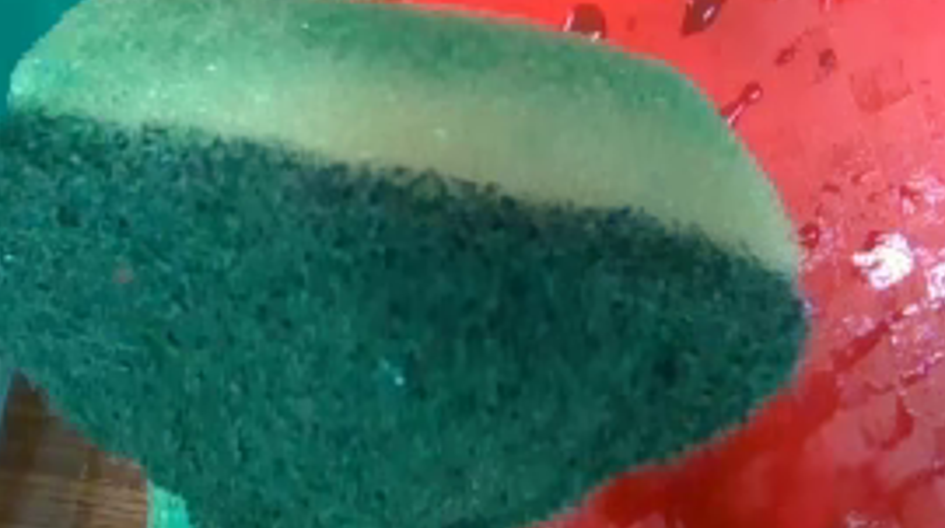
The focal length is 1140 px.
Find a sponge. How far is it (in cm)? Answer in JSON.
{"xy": [379, 239], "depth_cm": 6.8}
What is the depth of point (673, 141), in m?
0.074
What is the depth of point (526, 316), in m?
0.070
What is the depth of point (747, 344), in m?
0.073
